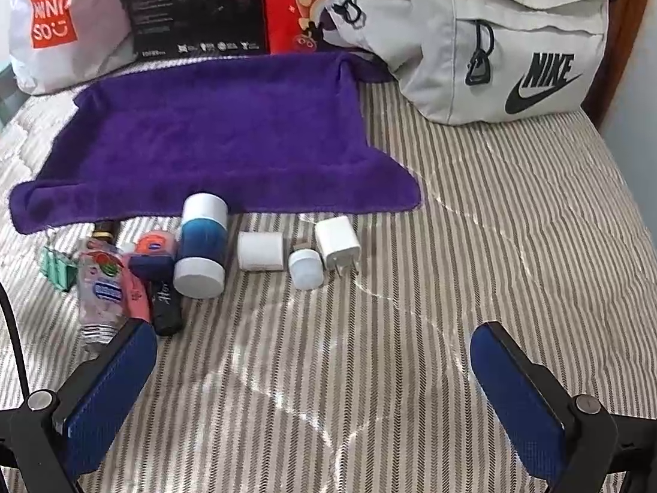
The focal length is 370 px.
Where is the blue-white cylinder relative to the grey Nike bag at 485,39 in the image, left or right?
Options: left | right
left
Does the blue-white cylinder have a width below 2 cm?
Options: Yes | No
No
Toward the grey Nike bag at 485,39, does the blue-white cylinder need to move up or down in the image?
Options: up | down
up
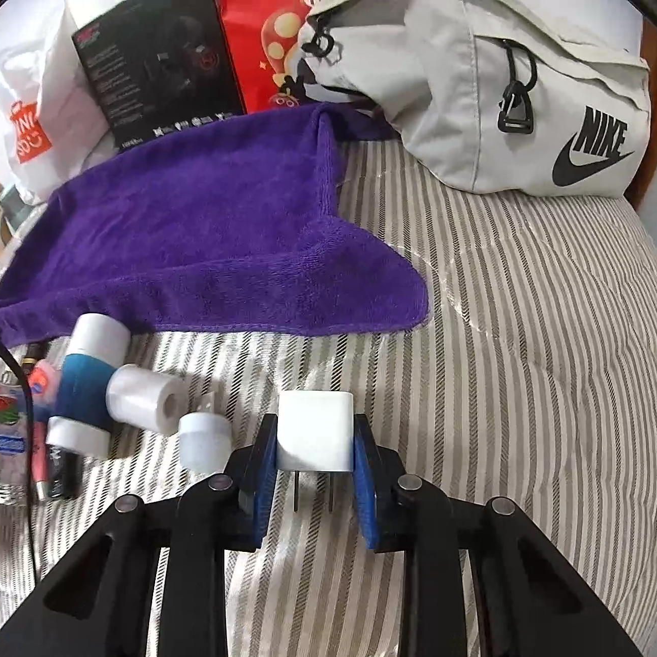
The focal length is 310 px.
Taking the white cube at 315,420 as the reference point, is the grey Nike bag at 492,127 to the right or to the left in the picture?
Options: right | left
right
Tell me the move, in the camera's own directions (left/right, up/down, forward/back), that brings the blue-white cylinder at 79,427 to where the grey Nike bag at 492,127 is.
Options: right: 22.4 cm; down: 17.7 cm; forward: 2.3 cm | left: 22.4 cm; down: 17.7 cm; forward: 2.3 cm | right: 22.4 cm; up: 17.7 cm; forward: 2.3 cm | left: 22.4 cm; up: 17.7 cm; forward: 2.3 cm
right: 22.4 cm; up: 17.7 cm; forward: 2.3 cm
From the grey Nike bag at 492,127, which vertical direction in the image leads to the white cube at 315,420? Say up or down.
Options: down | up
down
